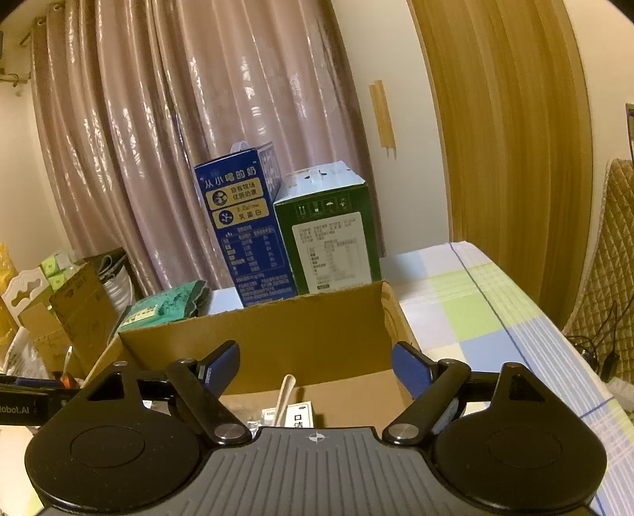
the depth at the point at (136,53)?
957 millimetres
What depth would a depth sensor at the camera report for the point at (307,277)?
429 millimetres
Estimate the camera's range to the point at (277,45).
1057 millimetres
Estimate depth: the point at (126,277).
1336 millimetres
Is the separation between the point at (93,229) and the camera under 2000 millimetres? (Y/N)
Y
Estimate the camera's range to the point at (513,220).
575 millimetres
Is the gap between the camera and the point at (180,315) smaller than 220 millimetres? (Y/N)
N
